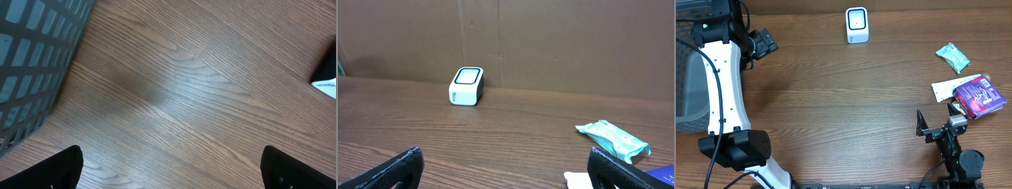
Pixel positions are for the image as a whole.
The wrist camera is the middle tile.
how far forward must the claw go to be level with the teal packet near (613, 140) The approach depth from the fingertips to the teal packet near (613, 140) is about 20.0 centimetres.
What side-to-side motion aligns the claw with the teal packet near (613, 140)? The side-to-side move that centers the gripper on the teal packet near (613, 140) is 21.9 centimetres right.
